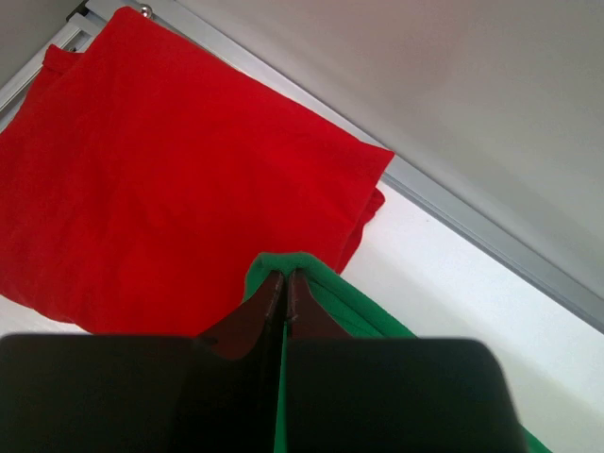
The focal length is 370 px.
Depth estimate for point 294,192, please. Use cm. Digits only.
24.6

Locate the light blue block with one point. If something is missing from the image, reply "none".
none

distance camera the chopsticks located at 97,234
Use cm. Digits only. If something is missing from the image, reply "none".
none

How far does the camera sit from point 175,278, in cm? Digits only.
21.3

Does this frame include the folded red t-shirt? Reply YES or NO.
YES

